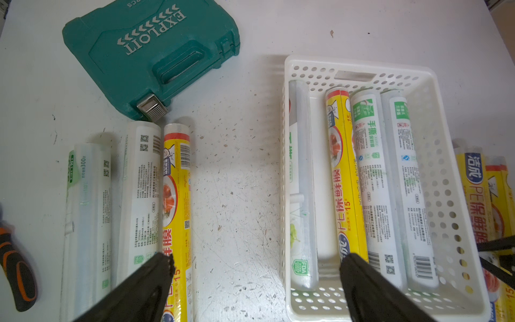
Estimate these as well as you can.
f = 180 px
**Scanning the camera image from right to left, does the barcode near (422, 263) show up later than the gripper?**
No

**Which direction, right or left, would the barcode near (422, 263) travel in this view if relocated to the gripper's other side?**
Left

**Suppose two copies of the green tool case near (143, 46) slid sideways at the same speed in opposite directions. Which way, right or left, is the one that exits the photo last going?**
Right

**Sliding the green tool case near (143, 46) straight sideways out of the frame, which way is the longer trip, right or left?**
Right

